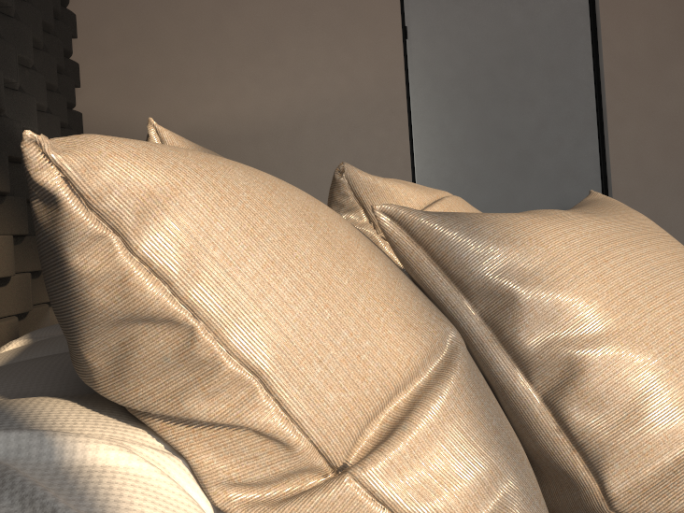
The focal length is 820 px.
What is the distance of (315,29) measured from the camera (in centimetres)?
368

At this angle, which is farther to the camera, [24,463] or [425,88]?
[425,88]

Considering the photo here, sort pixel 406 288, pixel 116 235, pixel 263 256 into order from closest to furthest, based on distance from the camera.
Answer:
pixel 116 235 → pixel 263 256 → pixel 406 288

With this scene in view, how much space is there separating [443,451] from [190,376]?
221 millimetres

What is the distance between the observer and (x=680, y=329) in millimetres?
777

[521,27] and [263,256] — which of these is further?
[521,27]

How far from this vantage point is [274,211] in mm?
701

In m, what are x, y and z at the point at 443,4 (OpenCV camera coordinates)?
(0.48, -1.19, 3.82)

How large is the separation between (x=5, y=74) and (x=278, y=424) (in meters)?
1.77

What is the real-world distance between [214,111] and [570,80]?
1.71 metres

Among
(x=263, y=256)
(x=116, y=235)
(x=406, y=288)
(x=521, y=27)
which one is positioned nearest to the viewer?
(x=116, y=235)

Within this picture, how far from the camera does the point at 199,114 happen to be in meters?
3.62

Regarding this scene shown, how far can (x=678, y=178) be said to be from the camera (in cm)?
395

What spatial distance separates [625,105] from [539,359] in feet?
11.4

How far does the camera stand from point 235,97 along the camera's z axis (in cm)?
364

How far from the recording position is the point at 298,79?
3677 millimetres

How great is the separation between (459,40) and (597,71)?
28.2 inches

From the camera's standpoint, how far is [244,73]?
3643mm

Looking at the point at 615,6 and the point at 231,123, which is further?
the point at 615,6

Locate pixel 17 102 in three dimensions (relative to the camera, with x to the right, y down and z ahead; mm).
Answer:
(-880, -422, 2306)

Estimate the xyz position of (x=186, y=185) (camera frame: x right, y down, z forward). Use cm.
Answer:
(-12, -6, 65)

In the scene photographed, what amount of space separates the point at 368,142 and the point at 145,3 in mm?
1131

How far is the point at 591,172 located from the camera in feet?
12.9
